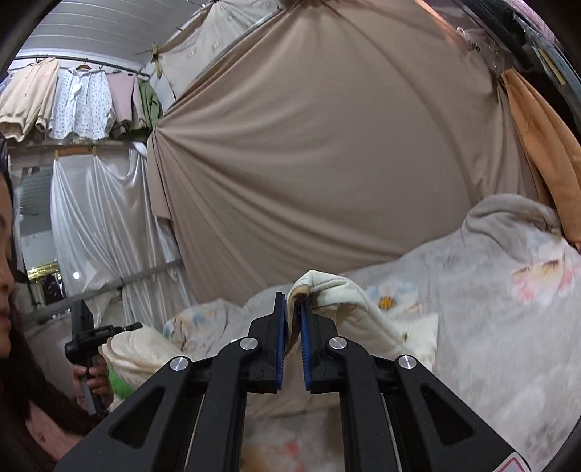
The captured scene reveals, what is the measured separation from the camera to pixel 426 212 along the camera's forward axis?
667 millimetres

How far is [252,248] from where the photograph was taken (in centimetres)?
98.7

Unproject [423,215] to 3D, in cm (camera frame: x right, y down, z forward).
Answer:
(44.9, -9.0, 67.5)

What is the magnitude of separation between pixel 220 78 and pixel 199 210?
628 mm

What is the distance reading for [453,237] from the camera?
2.030 feet

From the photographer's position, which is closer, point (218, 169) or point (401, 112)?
point (401, 112)

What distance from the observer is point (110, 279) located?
782mm

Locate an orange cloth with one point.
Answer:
(541, 145)

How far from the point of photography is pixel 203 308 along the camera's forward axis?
3.476 ft

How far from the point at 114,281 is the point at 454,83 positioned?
1.572 metres

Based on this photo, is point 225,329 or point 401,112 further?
point 225,329

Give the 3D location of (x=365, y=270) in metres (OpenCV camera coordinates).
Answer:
(0.273, 0.108, 0.808)

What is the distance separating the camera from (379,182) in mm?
688

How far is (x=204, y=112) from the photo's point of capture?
811 millimetres

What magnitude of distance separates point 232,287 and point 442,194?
1.036 meters

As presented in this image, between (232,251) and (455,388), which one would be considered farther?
(232,251)

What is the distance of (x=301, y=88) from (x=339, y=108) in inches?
6.19

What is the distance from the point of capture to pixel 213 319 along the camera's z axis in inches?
39.95
